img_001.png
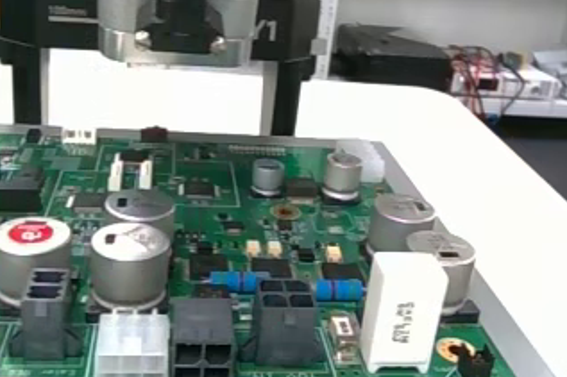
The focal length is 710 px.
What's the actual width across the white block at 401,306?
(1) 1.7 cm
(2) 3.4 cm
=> 1
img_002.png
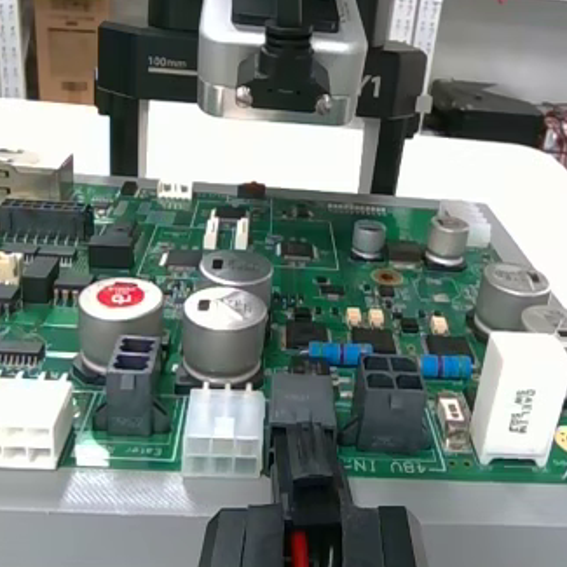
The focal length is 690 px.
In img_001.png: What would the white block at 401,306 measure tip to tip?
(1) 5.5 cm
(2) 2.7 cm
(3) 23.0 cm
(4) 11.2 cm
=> 2
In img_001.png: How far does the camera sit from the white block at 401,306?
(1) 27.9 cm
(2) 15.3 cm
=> 2
